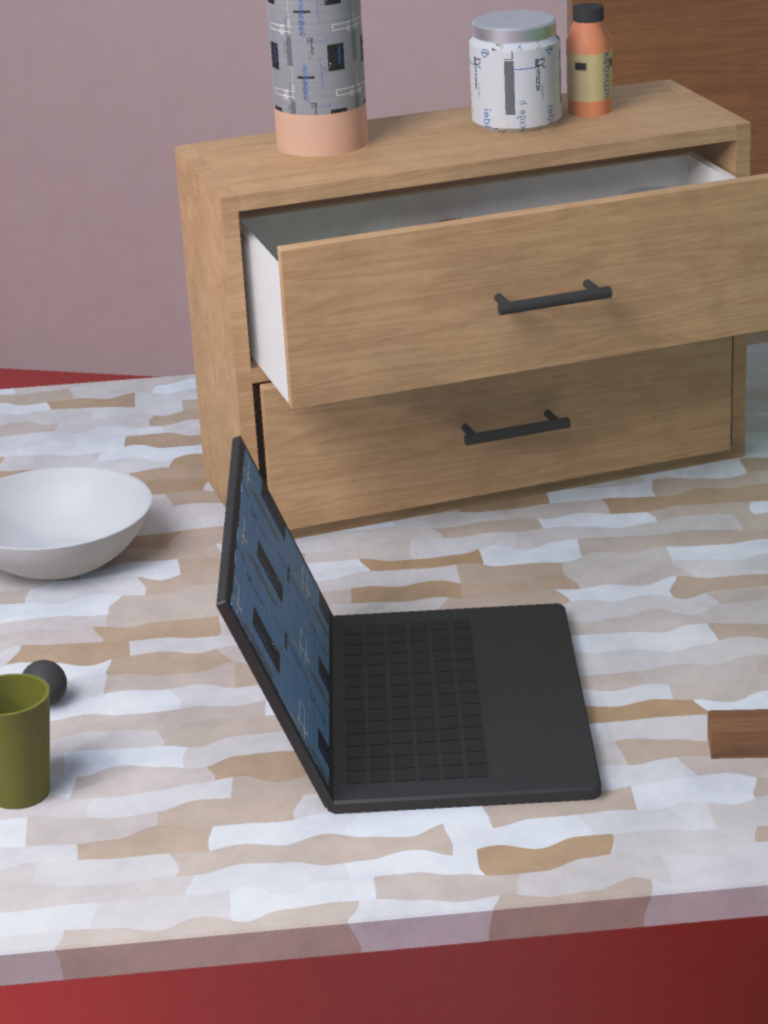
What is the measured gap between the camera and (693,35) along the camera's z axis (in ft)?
10.619

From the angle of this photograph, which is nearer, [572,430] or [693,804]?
[693,804]

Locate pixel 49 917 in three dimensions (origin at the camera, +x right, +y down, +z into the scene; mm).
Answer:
(-242, 294, 1652)

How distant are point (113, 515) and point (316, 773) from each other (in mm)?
568

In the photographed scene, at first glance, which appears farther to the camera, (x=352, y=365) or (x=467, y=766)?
(x=352, y=365)

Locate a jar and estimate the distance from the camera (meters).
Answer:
(515, 71), 2.163 meters

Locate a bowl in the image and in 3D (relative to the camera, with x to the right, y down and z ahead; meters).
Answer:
(68,519), at (-0.310, 0.007, 2.244)

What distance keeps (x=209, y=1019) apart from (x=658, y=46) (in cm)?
148.5

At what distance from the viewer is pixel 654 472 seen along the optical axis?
2306 millimetres

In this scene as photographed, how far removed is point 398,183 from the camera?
2.098m

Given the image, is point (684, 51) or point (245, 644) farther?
point (684, 51)

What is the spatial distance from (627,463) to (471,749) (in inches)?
21.75

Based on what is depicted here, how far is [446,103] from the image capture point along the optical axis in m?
4.689

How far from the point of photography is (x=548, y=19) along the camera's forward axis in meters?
2.177

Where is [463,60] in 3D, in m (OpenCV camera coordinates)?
(0.162, -0.918, 4.641)

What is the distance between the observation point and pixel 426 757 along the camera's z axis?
180.2 cm

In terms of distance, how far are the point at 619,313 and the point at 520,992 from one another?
124.7cm

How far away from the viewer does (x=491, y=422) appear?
7.256 feet

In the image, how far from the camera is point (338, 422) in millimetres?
2161
